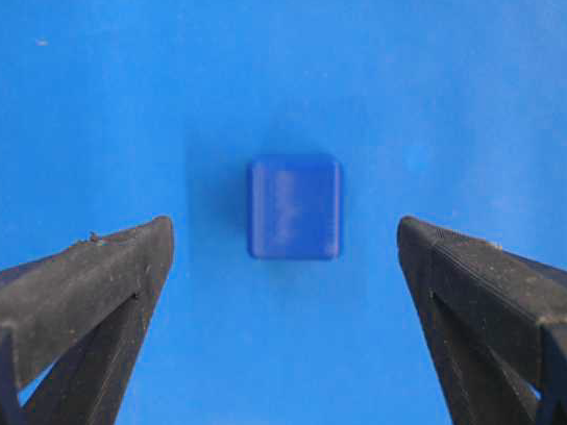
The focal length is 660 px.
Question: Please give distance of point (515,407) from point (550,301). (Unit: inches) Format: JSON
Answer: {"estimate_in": 1.3}

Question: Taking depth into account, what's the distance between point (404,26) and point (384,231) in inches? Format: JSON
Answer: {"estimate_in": 3.6}

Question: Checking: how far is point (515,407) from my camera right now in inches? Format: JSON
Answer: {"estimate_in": 4.9}

